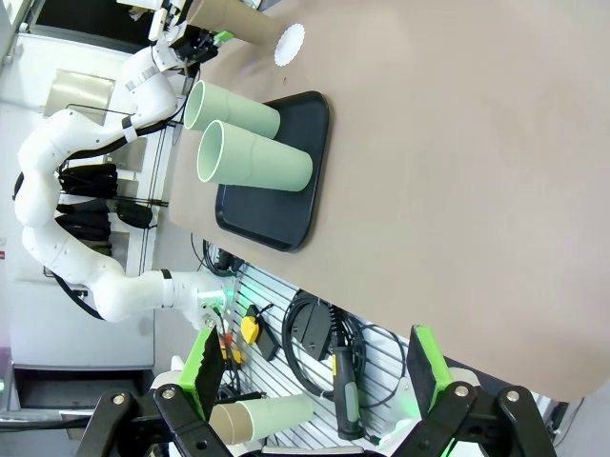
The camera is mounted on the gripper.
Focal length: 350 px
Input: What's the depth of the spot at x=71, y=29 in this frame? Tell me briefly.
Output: Measured from the camera, the spot at x=71, y=29 is 297.8cm away.
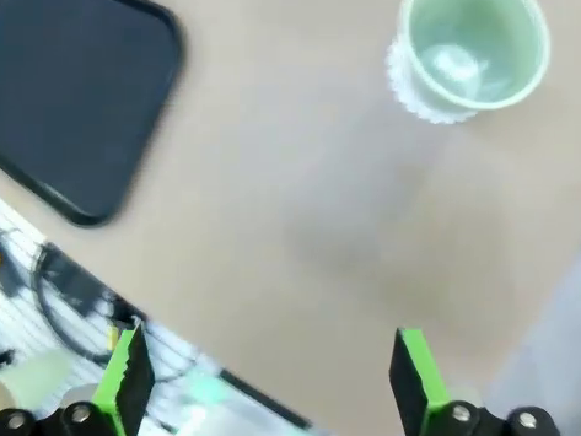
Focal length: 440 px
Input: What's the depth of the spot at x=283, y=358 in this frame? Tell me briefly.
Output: Measured from the camera, the spot at x=283, y=358 is 45.4cm away.
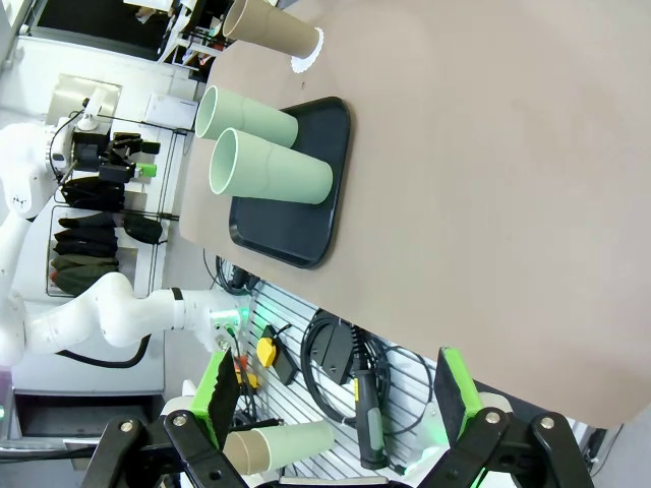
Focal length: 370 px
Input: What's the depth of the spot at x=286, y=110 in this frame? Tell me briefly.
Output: Measured from the camera, the spot at x=286, y=110 is 62.9cm away.
